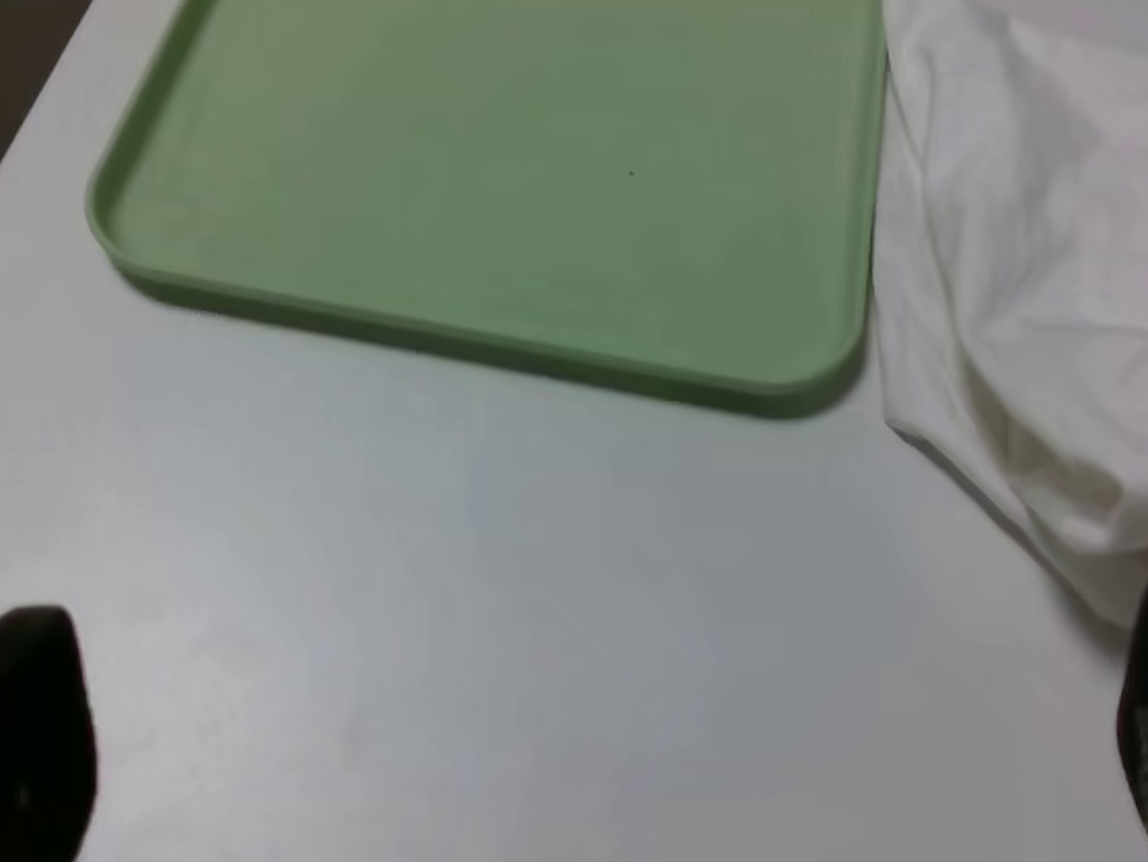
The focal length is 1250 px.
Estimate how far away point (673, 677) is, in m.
0.358
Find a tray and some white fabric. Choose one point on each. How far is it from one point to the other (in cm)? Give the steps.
Tray: at (540, 122), depth ≈ 46.5 cm
White fabric: at (1037, 249), depth ≈ 41.9 cm
Gap across the image ≈ 17.4 cm
Depth gap = 46.5 - 41.9 = 4.6 cm
Straight-line distance = √(gap across the image² + depth gap²) = √(17.4² + 4.6²) = 18.0 cm
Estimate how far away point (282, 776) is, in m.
0.340
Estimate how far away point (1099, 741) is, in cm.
35.3
